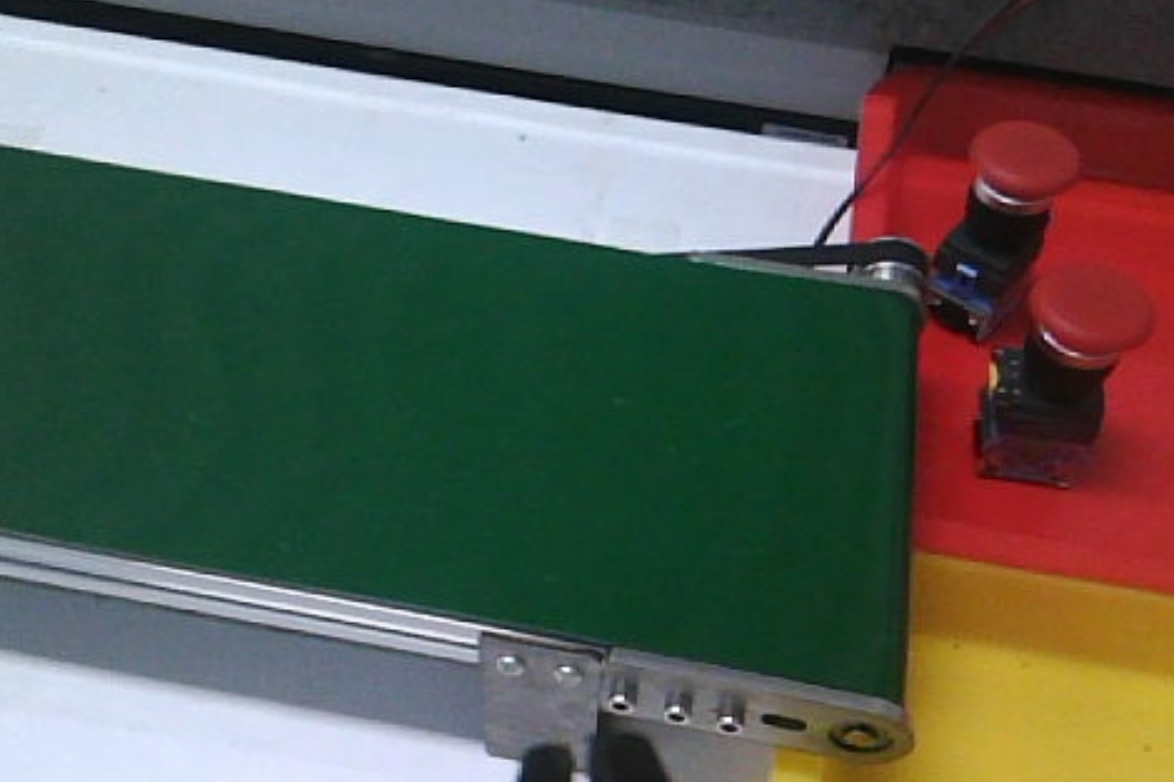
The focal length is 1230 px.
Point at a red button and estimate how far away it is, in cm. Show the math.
Position in the image: (1025, 158)
Edges: (972, 161), (1077, 161)
Span in pixels = 1077 - 972 = 105 px
Physical span ≈ 3.5 cm
Depth = focal length · physical span / span in pixels = 1230 · 3.5 / 105 = 41.0 cm
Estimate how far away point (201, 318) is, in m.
0.38
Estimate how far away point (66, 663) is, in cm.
38.9
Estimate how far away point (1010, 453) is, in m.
0.43
